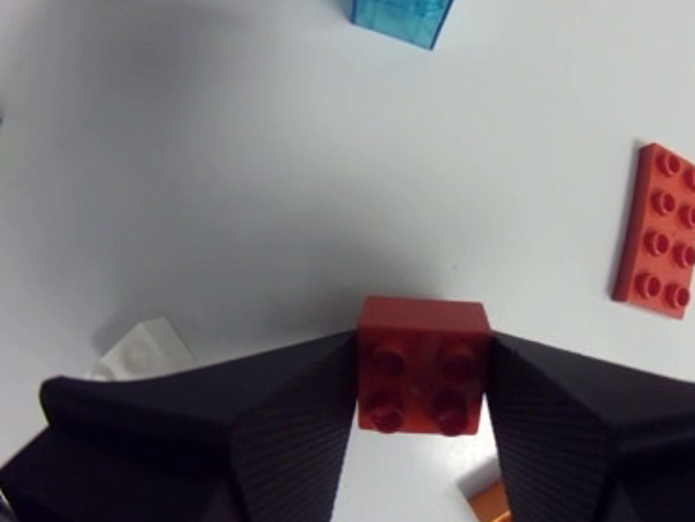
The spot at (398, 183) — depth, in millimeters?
about 135 mm
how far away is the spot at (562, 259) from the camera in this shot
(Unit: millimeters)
about 135 mm
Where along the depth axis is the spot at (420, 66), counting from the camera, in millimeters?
about 136 mm
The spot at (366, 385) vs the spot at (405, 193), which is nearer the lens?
the spot at (366, 385)
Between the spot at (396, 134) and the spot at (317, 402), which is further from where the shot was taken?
the spot at (396, 134)
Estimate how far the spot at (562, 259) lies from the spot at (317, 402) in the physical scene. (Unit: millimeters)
about 103 mm
